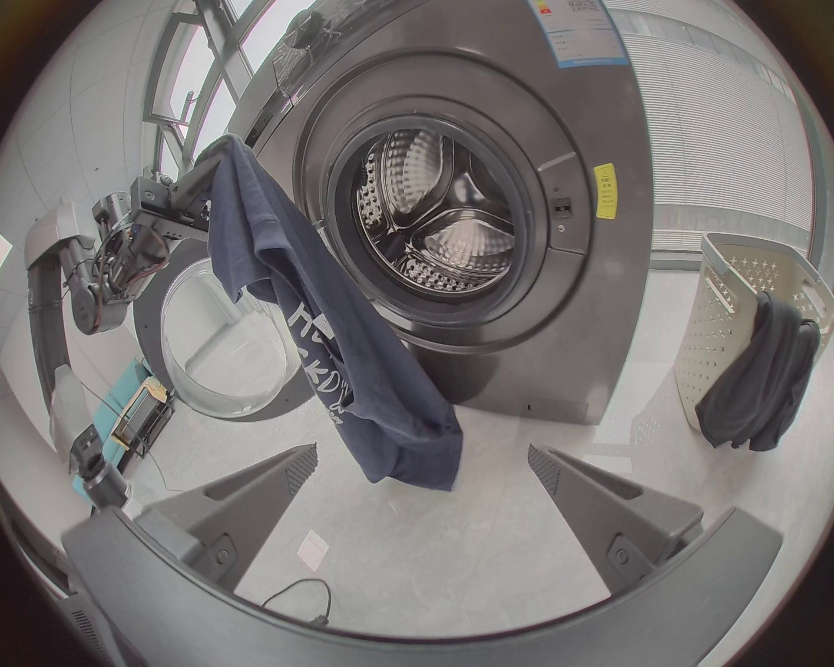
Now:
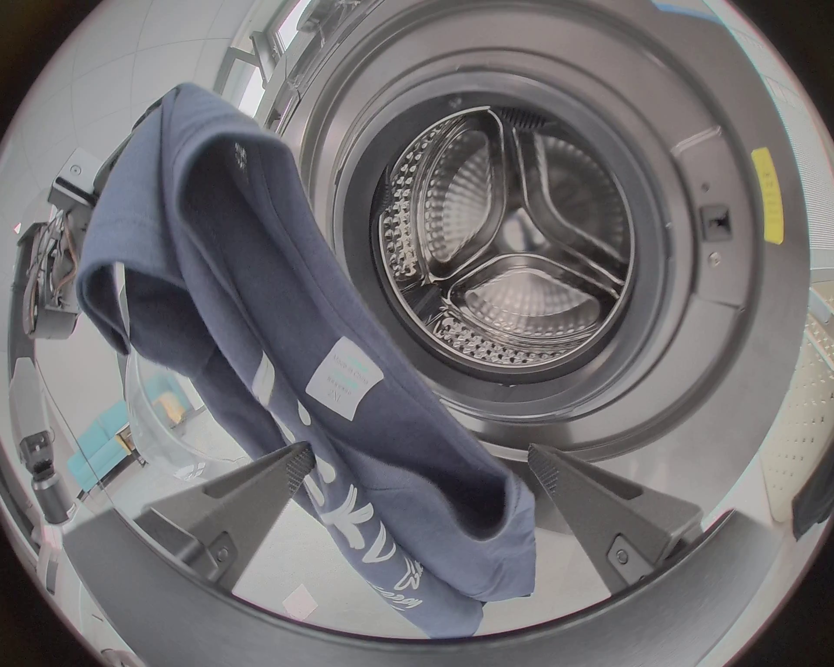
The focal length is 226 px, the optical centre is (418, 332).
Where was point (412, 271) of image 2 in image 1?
[379, 222]
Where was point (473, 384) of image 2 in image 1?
[430, 305]
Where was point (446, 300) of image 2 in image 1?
[409, 245]
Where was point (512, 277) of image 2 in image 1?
[462, 225]
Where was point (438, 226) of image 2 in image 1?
[399, 183]
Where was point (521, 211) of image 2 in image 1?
[466, 174]
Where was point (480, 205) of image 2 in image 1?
[434, 167]
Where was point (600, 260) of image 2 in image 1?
hidden
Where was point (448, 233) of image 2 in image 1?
[407, 187]
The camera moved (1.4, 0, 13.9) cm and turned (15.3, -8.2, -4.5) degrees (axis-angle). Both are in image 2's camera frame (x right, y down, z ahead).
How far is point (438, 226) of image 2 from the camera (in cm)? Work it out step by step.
Match in image 1: (399, 183)
Lens distortion: too large to triangulate
Estimated depth ≈ 49.0 cm
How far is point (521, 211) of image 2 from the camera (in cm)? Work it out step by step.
Match in image 1: (466, 174)
Lens distortion: too large to triangulate
Estimated depth ≈ 34.9 cm
